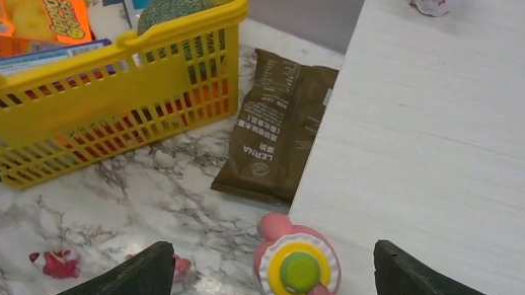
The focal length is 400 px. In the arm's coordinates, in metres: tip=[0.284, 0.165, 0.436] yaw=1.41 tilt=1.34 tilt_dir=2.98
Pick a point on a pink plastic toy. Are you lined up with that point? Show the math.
Pink plastic toy: pixel (298, 273)
Spot straight below the gripper: (274, 264)
Error right in the picture ≈ 0.010 m
Error up in the picture ≈ -0.004 m
Picture right, in the arm's axes = (cos(yaw), sin(yaw)) = (cos(1.41), sin(1.41)) = (0.160, 0.987)
Picture up, in the arm's axes = (-sin(yaw), cos(yaw)) = (-0.987, 0.160)
Move = error right * picture right + error up * picture up = 0.010 * (0.160, 0.987) + (-0.004) * (-0.987, 0.160) = (0.006, 0.009) m
Goal = tip + move = (0.284, 0.165) + (0.006, 0.009) = (0.290, 0.174) m
Distance to move = sqrt(0.006^2 + 0.009^2) = 0.011 m
Lined up (within 0.02 m)? 0.011 < 0.02, so yes
